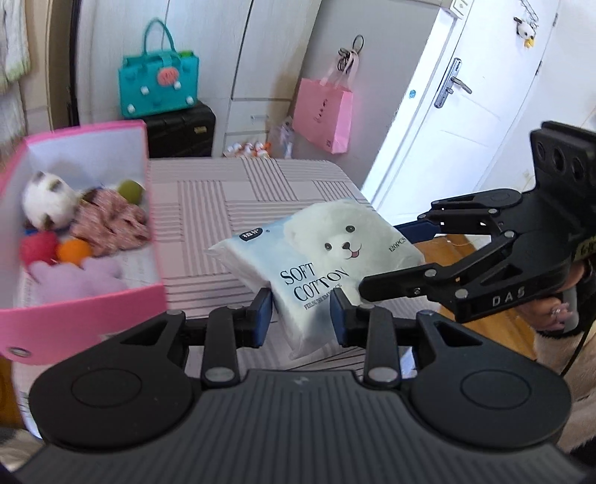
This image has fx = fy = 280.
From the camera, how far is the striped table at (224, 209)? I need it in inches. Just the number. 16.0
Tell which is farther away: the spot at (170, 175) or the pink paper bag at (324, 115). pink paper bag at (324, 115)
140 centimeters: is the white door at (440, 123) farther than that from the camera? nope
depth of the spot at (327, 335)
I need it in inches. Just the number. 6.3
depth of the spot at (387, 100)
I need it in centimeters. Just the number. 86.5
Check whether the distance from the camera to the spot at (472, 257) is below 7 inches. yep
